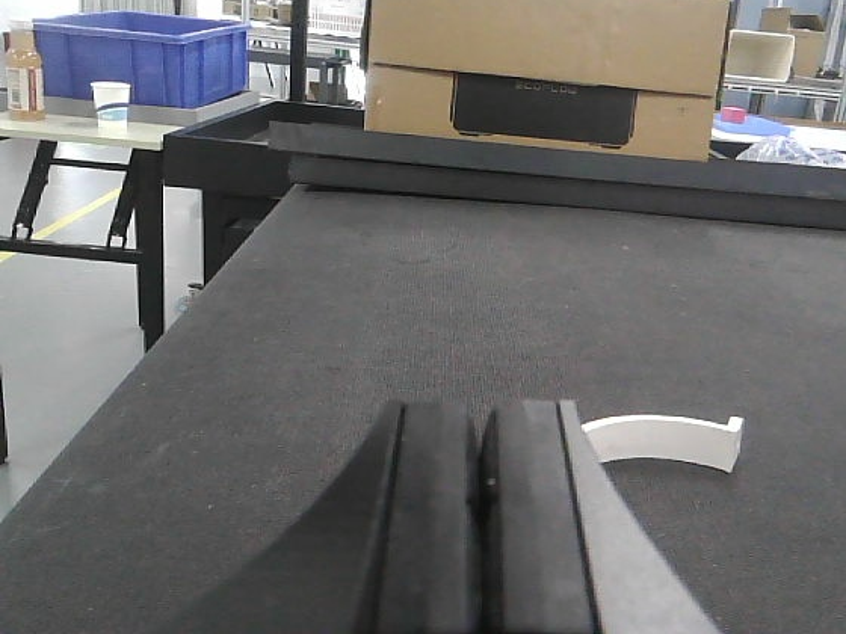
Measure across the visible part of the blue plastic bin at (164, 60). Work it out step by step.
Real size: about 44.7 cm
Edges: (39, 51), (247, 66)
Apparent size = sqrt((247 - 39)^2 + (66 - 51)^2) = 209 px
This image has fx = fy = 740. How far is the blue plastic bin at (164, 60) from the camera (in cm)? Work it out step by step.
Depth = focal length * real size / apparent size = 740 * 44.7 / 209 = 158.3 cm
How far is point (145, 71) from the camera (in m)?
1.44
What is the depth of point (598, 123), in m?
0.97
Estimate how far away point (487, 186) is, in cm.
96.5
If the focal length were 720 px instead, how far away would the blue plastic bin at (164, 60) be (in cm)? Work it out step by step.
Depth = focal length * real size / apparent size = 720 * 44.7 / 209 = 154.0 cm
